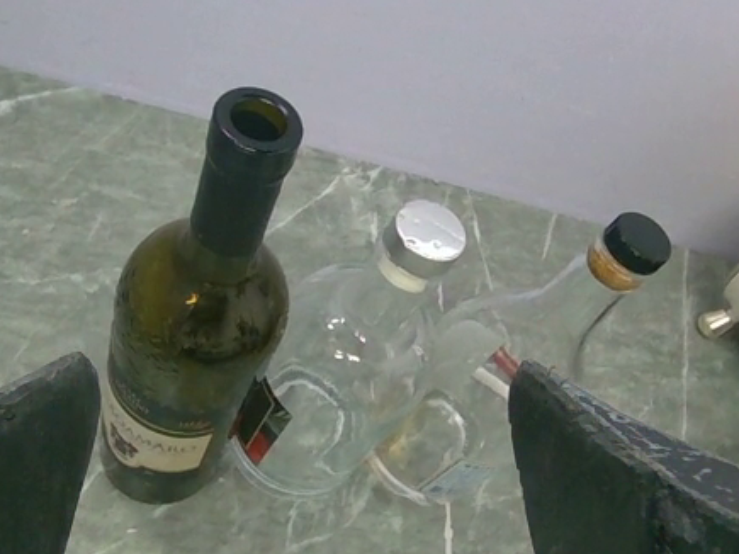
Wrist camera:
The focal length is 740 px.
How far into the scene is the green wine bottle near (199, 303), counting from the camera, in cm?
29.1 centimetres
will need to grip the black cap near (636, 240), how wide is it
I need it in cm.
2.8 centimetres
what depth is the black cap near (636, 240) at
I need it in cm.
31.6 centimetres
